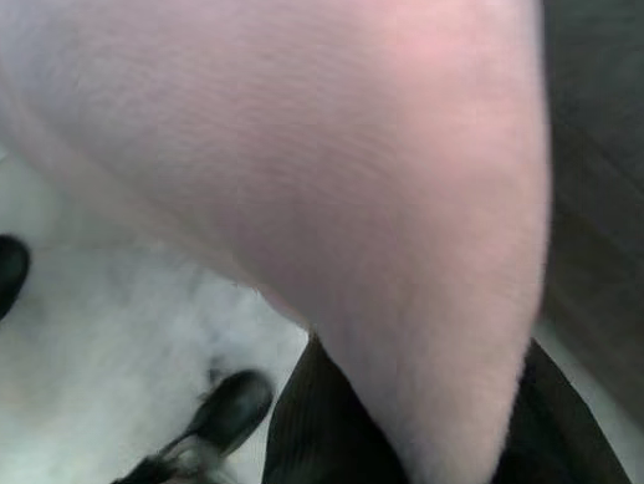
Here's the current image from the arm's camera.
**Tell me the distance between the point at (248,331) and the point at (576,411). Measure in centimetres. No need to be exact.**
Roughly 60 centimetres.

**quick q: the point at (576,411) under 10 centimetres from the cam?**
Yes.

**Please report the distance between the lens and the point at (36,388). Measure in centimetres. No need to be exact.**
It's roughly 61 centimetres from the lens.

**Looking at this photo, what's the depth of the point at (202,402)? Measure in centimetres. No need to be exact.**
The point at (202,402) sits about 60 centimetres away.

